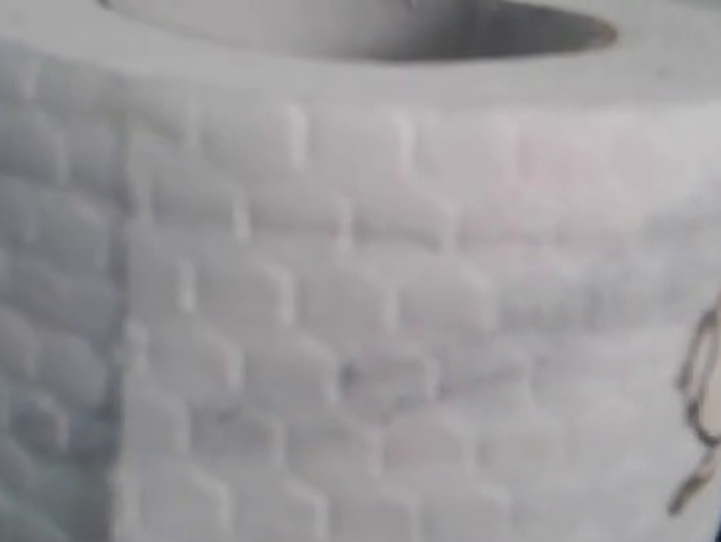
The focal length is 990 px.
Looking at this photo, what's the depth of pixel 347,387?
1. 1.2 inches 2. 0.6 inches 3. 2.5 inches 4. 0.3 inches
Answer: 3.
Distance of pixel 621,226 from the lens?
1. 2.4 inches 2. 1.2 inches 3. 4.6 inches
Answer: 1.
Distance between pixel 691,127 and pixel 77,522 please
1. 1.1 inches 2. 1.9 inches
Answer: 2.
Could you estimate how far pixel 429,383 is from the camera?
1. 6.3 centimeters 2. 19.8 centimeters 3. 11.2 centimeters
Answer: 1.
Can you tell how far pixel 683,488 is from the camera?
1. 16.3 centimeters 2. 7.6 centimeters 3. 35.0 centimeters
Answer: 2.
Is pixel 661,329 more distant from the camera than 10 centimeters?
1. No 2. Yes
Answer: 1.
